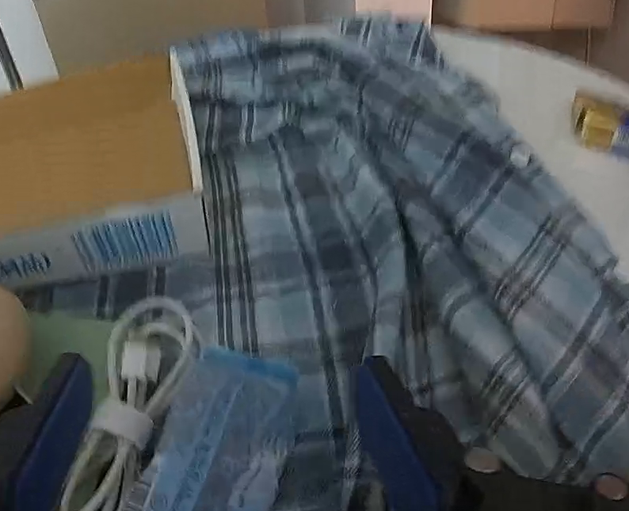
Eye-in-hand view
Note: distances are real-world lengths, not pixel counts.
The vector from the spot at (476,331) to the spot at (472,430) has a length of 3.9 cm.
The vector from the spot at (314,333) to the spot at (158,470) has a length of 9.4 cm.
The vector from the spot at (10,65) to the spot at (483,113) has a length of 125.9 cm.
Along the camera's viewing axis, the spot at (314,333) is 21.1 cm out.
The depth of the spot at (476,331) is 18.8 cm.
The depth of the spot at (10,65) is 105.0 cm.
